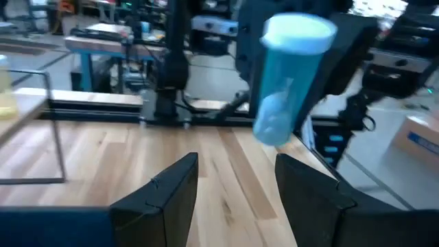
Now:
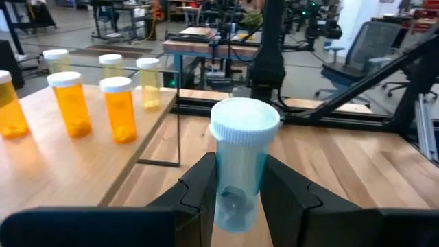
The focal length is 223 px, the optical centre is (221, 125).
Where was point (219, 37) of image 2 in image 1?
[132, 36]
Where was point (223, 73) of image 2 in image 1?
[144, 75]
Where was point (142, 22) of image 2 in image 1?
[43, 13]
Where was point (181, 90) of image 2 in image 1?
[80, 93]
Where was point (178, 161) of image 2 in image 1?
[62, 176]
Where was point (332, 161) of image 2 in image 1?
[232, 159]
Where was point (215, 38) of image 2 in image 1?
[128, 37]
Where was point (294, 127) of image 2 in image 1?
[200, 128]
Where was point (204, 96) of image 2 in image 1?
[109, 99]
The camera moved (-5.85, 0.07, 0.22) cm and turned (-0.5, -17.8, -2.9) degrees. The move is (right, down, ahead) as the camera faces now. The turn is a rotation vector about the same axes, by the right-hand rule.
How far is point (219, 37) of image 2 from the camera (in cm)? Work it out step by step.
Same point in image 1: (132, 36)
Lens distortion: small
Without the rotation = (132, 36) rotated by (0.5, 17.8, 2.9) degrees = (210, 37)
Disparity in x = 210 - 219 = -9 px, too small to triangulate
Estimated depth ≈ 159.0 cm
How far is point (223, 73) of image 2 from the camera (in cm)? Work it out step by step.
Same point in image 1: (144, 75)
Lens distortion: small
Without the rotation = (144, 75) rotated by (0.5, 17.8, 2.9) degrees = (219, 74)
Disparity in x = 219 - 223 = -4 px, too small to triangulate
Estimated depth ≈ 269.2 cm
